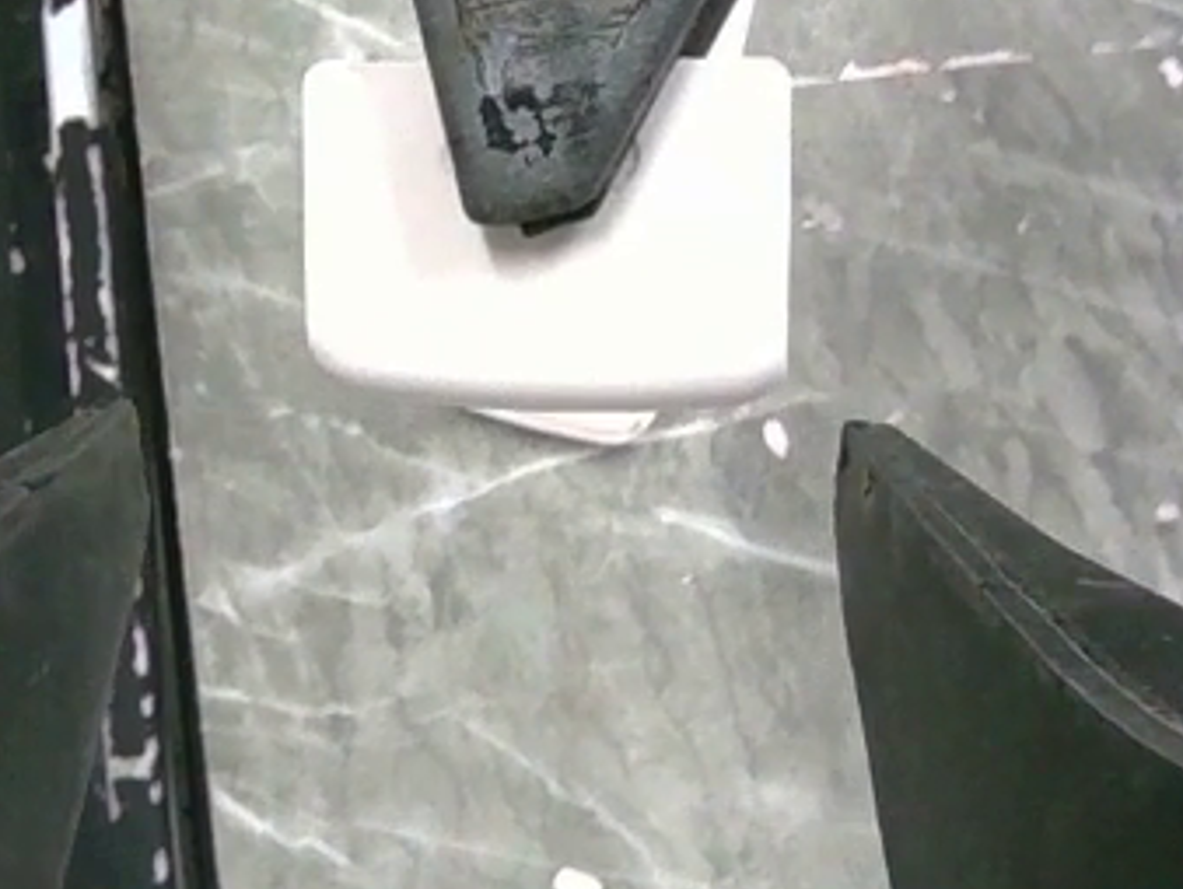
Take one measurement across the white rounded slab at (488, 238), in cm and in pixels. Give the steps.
True size ≈ 4.8 cm
Edge pixels: (307, 242), (790, 234)
Apparent size = √((790 - 307)² + (242 - 234)²) = 483 px
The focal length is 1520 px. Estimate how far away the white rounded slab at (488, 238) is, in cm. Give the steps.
Depth = focal length · true size / apparent size = 1520 · 4.8 / 483 = 15.1 cm
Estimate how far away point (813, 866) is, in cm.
32.4
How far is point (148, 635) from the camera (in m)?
0.32
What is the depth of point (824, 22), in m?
0.37
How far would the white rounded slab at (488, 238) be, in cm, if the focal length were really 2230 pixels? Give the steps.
Depth = focal length · true size / apparent size = 2230 · 4.8 / 483 = 22.2 cm
